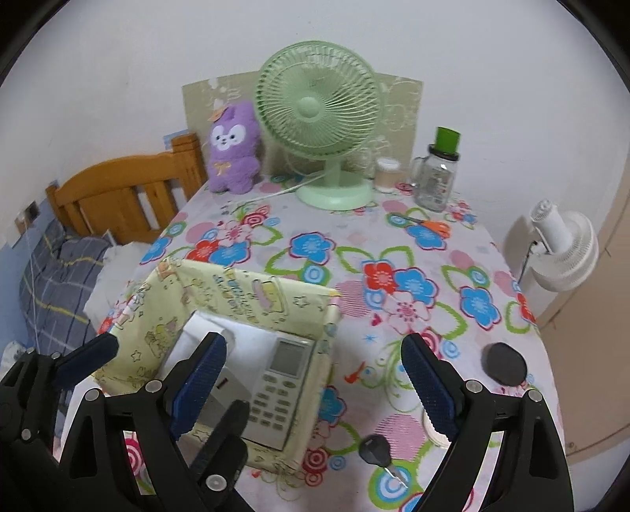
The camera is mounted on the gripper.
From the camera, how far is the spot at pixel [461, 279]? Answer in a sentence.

The range from the camera to the spot at pixel [461, 279] is 344 millimeters.

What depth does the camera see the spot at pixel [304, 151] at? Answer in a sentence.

The z-distance from the camera to the spot at pixel [304, 151] is 392 millimeters.

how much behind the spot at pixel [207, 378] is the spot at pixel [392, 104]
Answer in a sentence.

Along the optical axis, the spot at pixel [392, 104] is offset behind the spot at pixel [207, 378] by 367 millimeters.

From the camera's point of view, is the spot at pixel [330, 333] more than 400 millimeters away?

no

